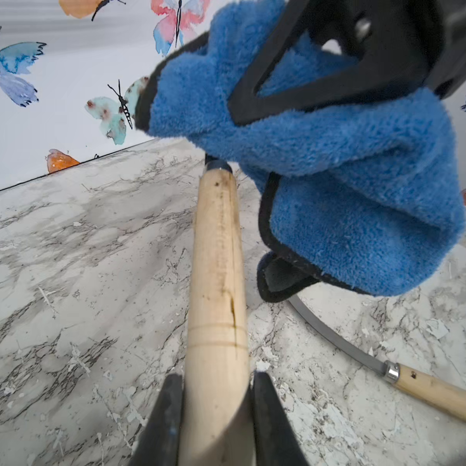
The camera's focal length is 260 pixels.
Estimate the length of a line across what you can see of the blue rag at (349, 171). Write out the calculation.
Physical size: about 14.9 cm
Edges: (168, 59), (458, 238)
Size in the image = sqrt((458 - 168)^2 + (238 - 59)^2) = 341 px
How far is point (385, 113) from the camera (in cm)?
8.4
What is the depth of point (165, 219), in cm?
38.7
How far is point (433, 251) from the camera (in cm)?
11.6
